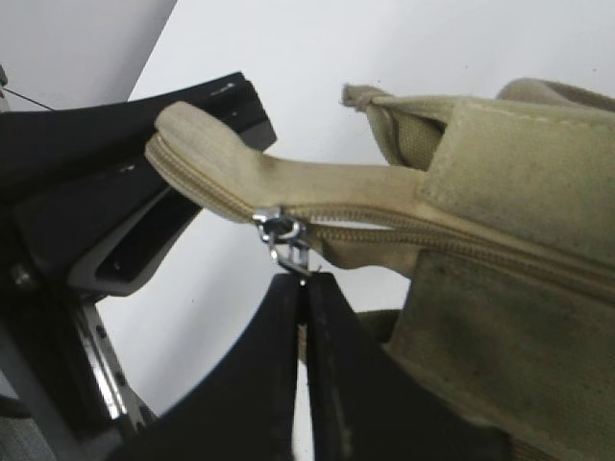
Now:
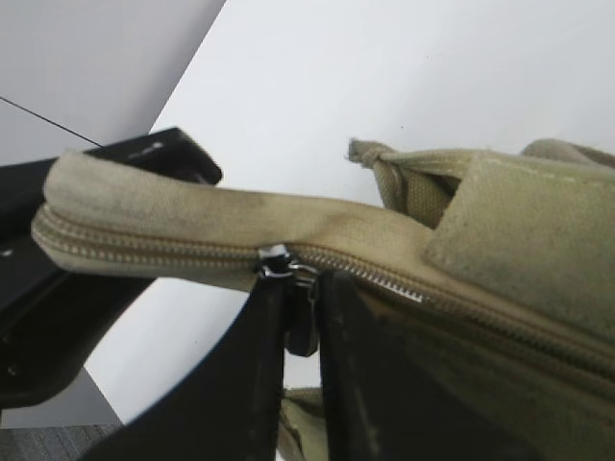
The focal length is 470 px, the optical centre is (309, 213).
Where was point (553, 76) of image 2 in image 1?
[521, 33]
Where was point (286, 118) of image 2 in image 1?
[269, 88]
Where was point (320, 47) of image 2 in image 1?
[298, 16]
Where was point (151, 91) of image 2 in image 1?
[127, 69]
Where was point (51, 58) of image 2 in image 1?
[24, 39]
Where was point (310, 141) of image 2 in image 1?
[295, 109]
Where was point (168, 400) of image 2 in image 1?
on the gripper
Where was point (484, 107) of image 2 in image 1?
[459, 66]
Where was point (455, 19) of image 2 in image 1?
out of view
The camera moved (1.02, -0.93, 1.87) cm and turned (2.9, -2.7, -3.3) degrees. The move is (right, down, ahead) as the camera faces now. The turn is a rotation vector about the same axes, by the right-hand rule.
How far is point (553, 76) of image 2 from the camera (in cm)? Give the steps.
In image 1: (521, 33)
Lens distortion: small
With the camera's turn undone = (521, 33) rotated by (-2.9, 2.7, 3.3) degrees = (554, 69)
Parallax in y = 69 - 76 = -7 px, too small to triangulate
Depth by eye ≈ 29.9 cm
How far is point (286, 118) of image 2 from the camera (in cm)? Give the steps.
In image 1: (269, 88)
Lens distortion: small
With the camera's turn undone = (269, 88) rotated by (-2.9, 2.7, 3.3) degrees = (298, 112)
Parallax in x = 298 - 286 = 12 px
Pixels from centre = 298 - 309 = -11 px
Depth = (focal length * move right - pixels from centre * move ahead) / parallax = (470 * 1.02 - (-11) * 1.87) / 12 = (479.4 - (-20.57)) / 12 = 499.97 / 12 = 41.7 cm
